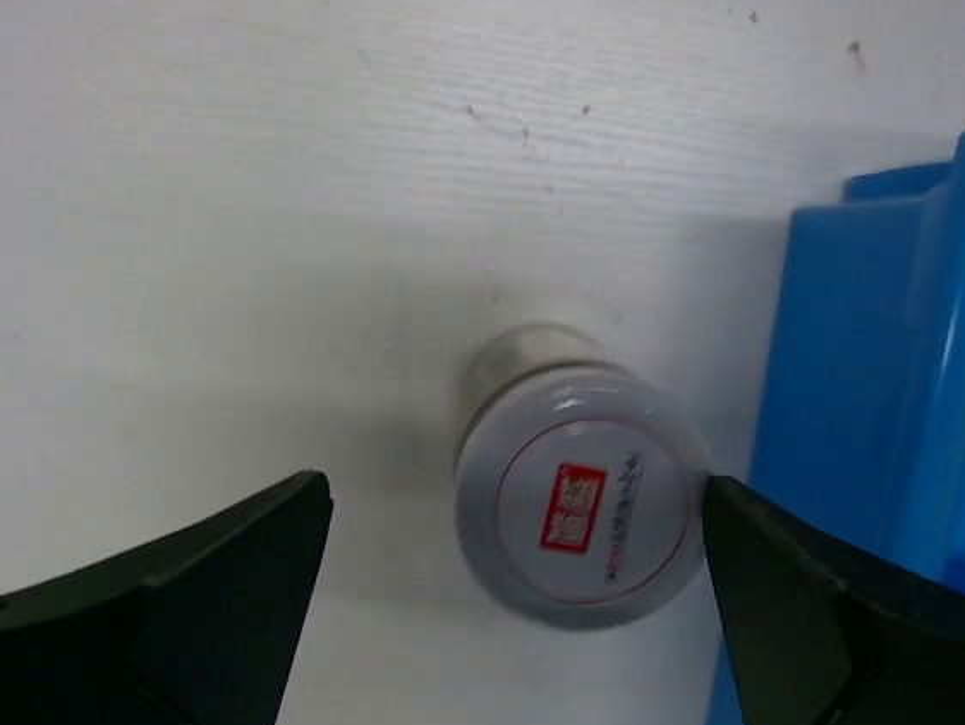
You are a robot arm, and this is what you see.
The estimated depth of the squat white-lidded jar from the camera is 147 mm.
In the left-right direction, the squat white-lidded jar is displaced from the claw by 15 mm right.
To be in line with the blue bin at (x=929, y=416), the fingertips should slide 84 mm right.
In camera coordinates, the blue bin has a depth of 134 mm.
